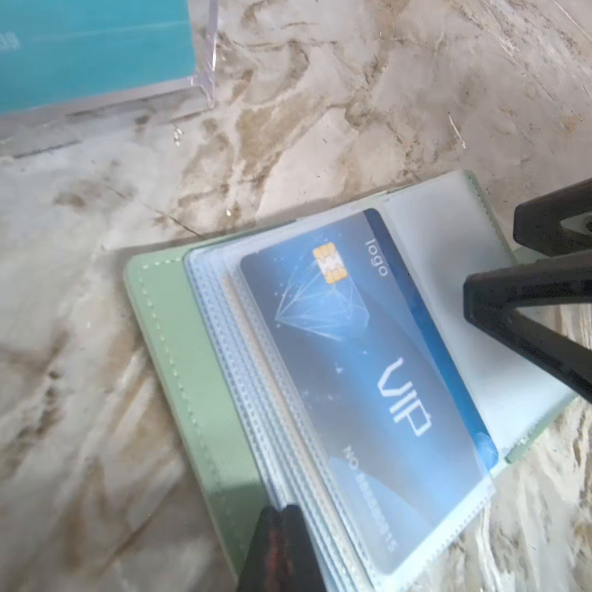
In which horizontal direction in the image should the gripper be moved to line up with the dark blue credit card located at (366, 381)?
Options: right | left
right
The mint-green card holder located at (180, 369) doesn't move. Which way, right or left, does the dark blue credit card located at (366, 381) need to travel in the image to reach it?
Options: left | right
left
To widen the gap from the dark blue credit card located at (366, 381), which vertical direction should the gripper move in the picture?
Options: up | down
down
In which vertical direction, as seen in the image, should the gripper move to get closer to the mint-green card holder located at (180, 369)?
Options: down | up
up
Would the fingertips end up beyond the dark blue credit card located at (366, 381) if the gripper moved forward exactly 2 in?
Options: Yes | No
Yes
